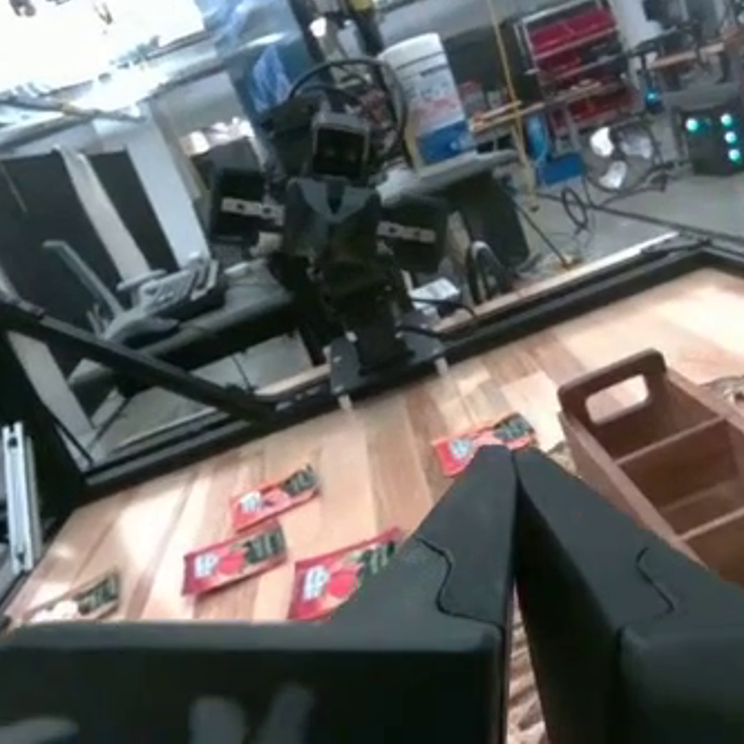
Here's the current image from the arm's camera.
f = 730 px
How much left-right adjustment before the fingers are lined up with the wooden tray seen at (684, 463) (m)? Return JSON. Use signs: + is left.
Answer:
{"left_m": -0.119}
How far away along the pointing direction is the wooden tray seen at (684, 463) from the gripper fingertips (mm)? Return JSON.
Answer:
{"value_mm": 241}
